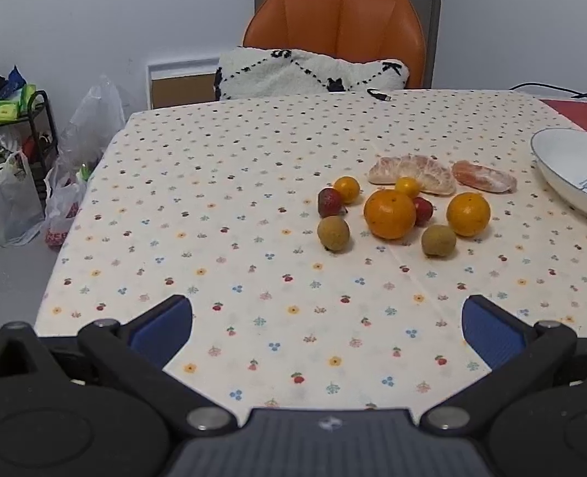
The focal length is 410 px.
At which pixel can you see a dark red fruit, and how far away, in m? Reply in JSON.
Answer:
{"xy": [329, 201], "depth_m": 0.347}

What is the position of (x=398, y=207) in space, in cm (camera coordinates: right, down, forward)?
(8.3, -2.4, 31.6)

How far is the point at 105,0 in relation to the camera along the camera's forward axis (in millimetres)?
1393

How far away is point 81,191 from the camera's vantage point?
1.42 meters

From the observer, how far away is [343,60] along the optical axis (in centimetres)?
101.9

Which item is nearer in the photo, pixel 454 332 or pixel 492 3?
pixel 454 332

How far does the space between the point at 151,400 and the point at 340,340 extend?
199 mm

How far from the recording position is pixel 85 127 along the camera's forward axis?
144.4cm

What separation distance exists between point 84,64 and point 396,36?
1374 mm

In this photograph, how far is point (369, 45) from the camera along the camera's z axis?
0.97 metres

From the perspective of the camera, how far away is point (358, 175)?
419 mm

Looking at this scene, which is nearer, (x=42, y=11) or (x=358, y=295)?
(x=358, y=295)

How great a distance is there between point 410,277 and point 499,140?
0.31 m

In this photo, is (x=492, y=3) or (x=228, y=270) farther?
(x=492, y=3)

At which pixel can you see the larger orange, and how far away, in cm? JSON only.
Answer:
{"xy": [389, 214], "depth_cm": 31.5}

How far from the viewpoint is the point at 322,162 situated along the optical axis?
1.445 ft

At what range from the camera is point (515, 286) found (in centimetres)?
28.3

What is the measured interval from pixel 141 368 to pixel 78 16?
187.3cm

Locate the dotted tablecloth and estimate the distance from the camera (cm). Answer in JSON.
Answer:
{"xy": [234, 186], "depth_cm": 40.2}

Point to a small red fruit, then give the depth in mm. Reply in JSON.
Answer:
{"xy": [422, 209], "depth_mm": 338}

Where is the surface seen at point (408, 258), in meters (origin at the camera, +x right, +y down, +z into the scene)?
(0.090, 0.017, 0.315)
